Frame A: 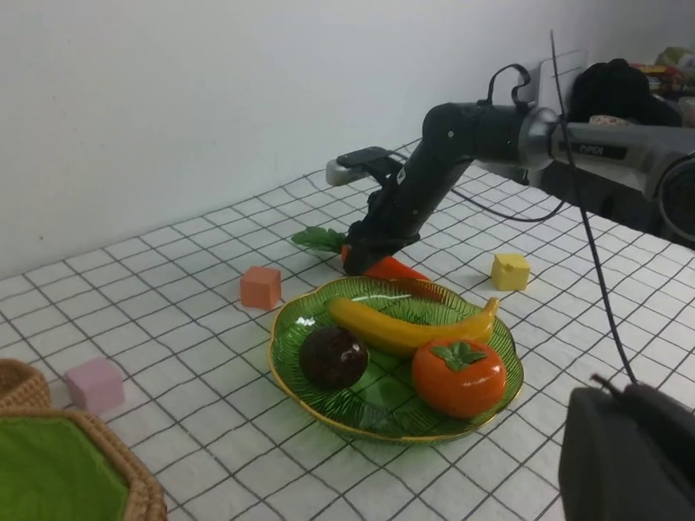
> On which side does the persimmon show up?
right
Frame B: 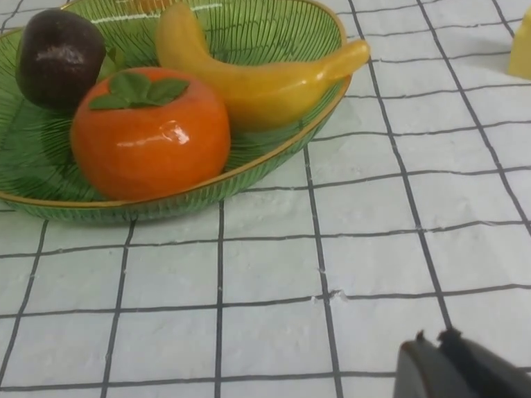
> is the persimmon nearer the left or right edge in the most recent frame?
left
